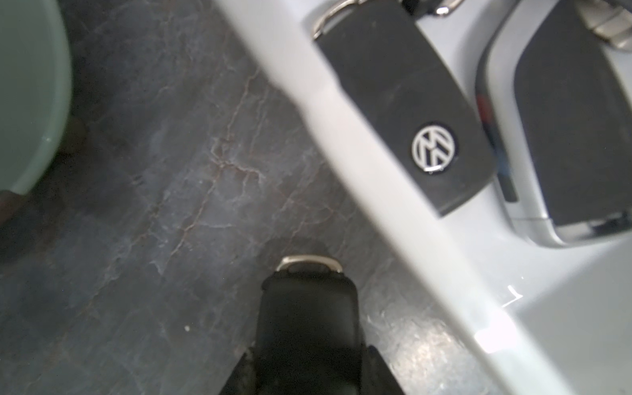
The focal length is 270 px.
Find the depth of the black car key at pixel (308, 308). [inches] 3.1
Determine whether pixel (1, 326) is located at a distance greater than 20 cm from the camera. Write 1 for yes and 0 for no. 0
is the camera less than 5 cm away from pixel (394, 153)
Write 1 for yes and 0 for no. 0
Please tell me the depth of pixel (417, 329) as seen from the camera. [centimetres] 9.6
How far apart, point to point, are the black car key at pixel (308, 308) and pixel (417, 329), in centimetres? 4.4
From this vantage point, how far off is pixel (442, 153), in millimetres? 77
